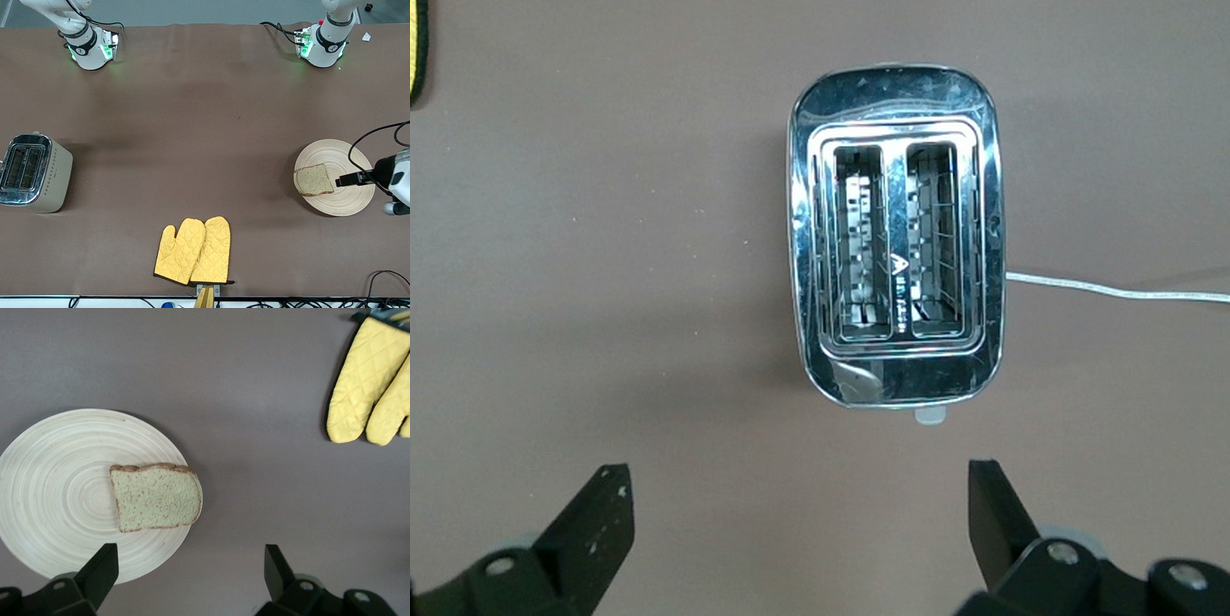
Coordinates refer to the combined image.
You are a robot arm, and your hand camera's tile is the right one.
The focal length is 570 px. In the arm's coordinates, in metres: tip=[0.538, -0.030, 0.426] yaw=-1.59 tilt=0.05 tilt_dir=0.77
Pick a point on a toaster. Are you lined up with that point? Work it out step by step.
Toaster: at (897, 255)
Spot straight below the gripper: (833, 318)
Offset right in the picture ≈ 0.046 m
Offset up in the picture ≈ 0.046 m
Picture right, in the arm's axes = (cos(yaw), sin(yaw)) = (cos(-1.59), sin(-1.59)) = (-0.019, -1.000)
Picture up, in the arm's axes = (-sin(yaw), cos(yaw)) = (1.000, -0.019)
Move = offset right * picture right + offset up * picture up = 0.046 * (-0.019, -1.000) + 0.046 * (1.000, -0.019) = (0.045, -0.047) m
Goal = tip + move = (0.538, -0.030) + (0.045, -0.047) = (0.583, -0.077) m
Distance to move = sqrt(0.045^2 + (-0.047)^2) = 0.065 m
Lined up (within 0.02 m)? 0.065 >= 0.02, so no
